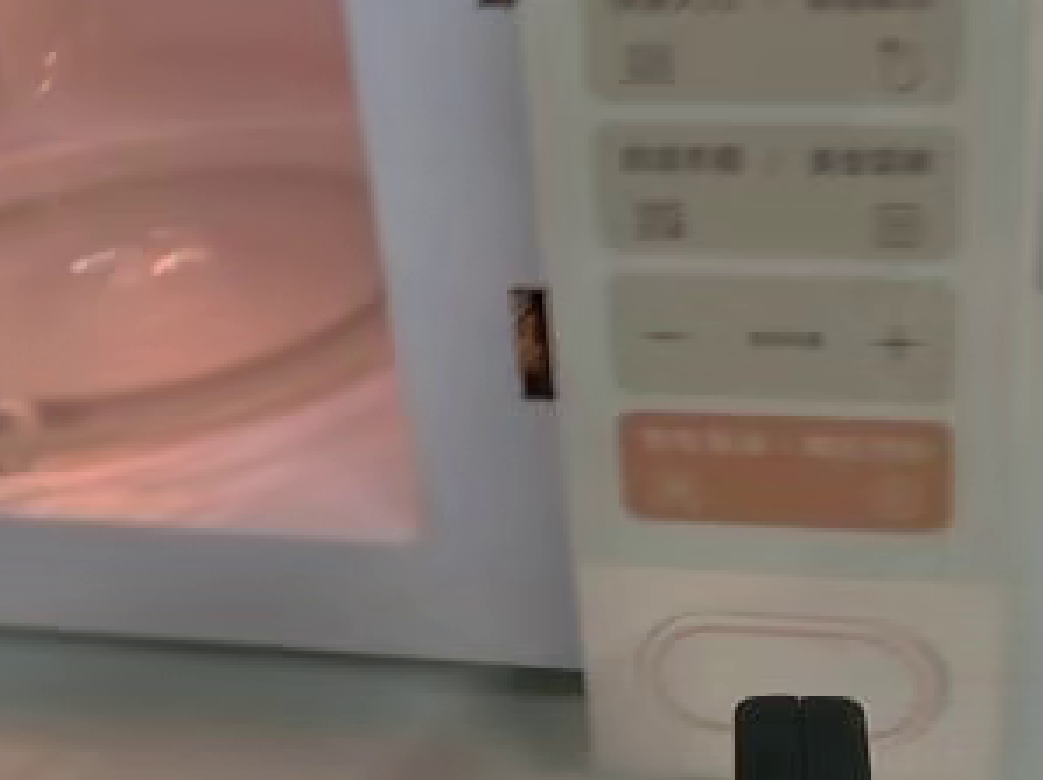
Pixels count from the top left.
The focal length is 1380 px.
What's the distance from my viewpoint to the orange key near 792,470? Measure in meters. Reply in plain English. 0.24 meters from the camera.
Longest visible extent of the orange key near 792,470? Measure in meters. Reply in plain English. Approximately 0.06 meters.
